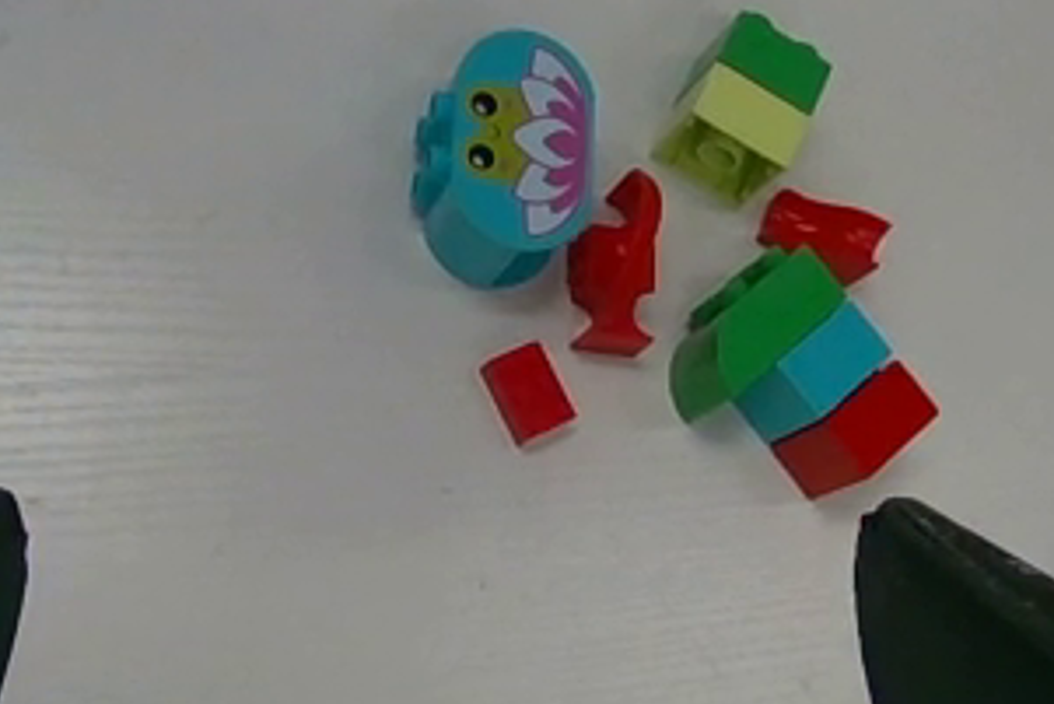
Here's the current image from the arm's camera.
Prompt: If I'm looking through this camera, how far away is the green brick at (779, 295)?
Response: 0.364m

Prompt: Compute the real length of the green brick at (779, 295).
Response: 0.054m

